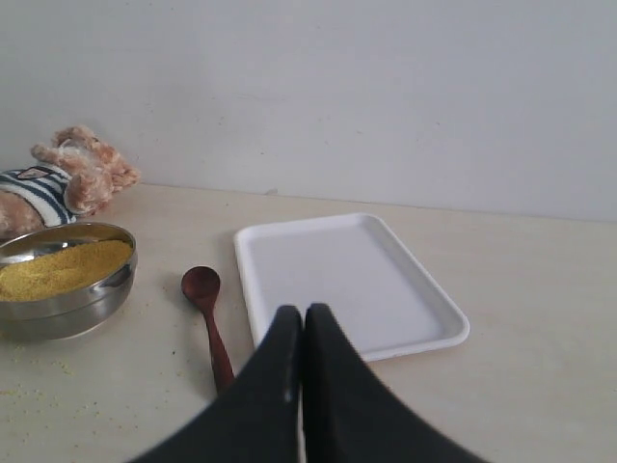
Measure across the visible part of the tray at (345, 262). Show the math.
Actual span: about 20.0 cm
Edges: (246, 301), (432, 278)
Span in the image = sqrt((432 - 246)^2 + (301 - 278)^2) = 187 px
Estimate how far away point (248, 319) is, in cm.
46.8
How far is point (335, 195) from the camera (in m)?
0.720
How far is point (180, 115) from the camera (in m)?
0.713
